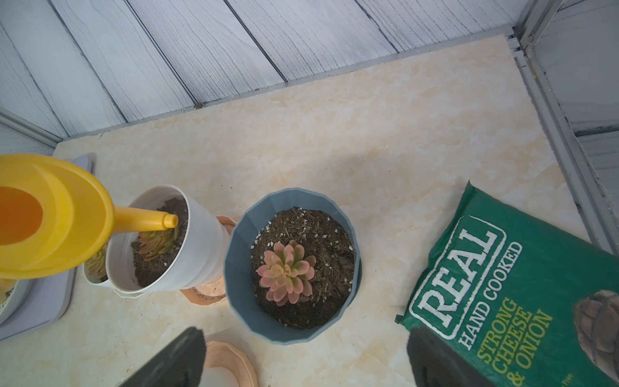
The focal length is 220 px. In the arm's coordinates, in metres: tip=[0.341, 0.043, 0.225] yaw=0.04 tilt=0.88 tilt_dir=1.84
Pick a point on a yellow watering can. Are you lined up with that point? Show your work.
Yellow watering can: pixel (67, 214)
Spot straight below the gripper: (338, 316)
Error right in the picture ≈ -0.191 m
Error up in the picture ≈ 0.067 m
Picture right, in the arm's axes = (cos(yaw), sin(yaw)) = (cos(0.04), sin(0.04)) = (0.999, 0.040)
Picture up, in the arm's axes = (-sin(yaw), cos(yaw)) = (-0.040, 0.999)
Move = error right × picture right + error up × picture up = -0.191 × (0.999, 0.040) + 0.067 × (-0.040, 0.999) = (-0.193, 0.059) m
Goal = tip + move = (0.341, 0.043) + (-0.193, 0.059) = (0.148, 0.102) m
Length of the move = √((-0.193)² + 0.059²) = 0.202 m
Lined up (within 0.02 m)? 0.202 ≥ 0.02, so no
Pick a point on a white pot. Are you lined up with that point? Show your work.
White pot: pixel (201, 247)
Spot straight below the gripper: (338, 316)
Error right in the picture ≈ -0.169 m
Error up in the picture ≈ 0.066 m
Picture right, in the arm's axes = (cos(yaw), sin(yaw)) = (cos(0.04), sin(0.04)) = (0.999, 0.040)
Picture up, in the arm's axes = (-sin(yaw), cos(yaw)) = (-0.040, 0.999)
Move = error right × picture right + error up × picture up = -0.169 × (0.999, 0.040) + 0.066 × (-0.040, 0.999) = (-0.171, 0.059) m
Goal = tip + move = (0.341, 0.043) + (-0.171, 0.059) = (0.170, 0.102) m
Length of the move = √((-0.171)² + 0.059²) = 0.181 m
Lined up (within 0.02 m)? 0.181 ≥ 0.02, so no
